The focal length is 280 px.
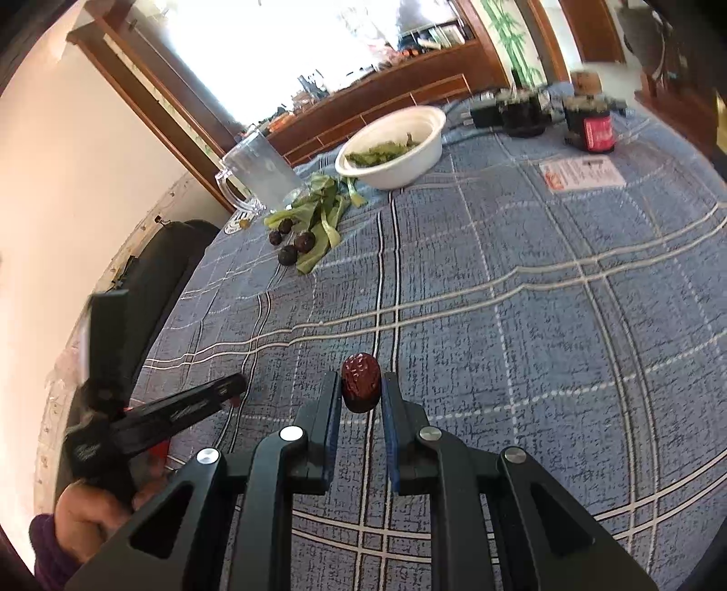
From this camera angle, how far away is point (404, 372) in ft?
0.57

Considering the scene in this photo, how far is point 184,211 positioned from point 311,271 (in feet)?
5.07

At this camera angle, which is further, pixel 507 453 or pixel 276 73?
pixel 276 73

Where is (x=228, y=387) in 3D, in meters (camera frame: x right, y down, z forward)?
(-0.087, 0.052, 0.165)

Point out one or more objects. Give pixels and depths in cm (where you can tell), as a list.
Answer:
- blue plaid tablecloth [522, 345]: 14.1 cm
- clear pitcher [258, 175]
- wrinkled red date [361, 382]: 11.3 cm

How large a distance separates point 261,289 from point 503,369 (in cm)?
28.8

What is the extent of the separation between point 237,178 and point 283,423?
391 mm

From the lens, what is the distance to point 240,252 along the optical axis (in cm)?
45.8

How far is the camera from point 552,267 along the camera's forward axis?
155 millimetres

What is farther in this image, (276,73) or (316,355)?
(276,73)

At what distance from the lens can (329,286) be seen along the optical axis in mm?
261

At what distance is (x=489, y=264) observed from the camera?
186 mm

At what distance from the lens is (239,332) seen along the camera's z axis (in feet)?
1.01

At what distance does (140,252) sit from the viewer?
3.616 feet

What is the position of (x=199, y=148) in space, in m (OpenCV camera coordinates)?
(-0.889, -0.877, 1.181)

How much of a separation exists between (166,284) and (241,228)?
0.78 m

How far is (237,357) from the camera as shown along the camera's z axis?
28.1cm

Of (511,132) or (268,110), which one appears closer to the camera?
(511,132)
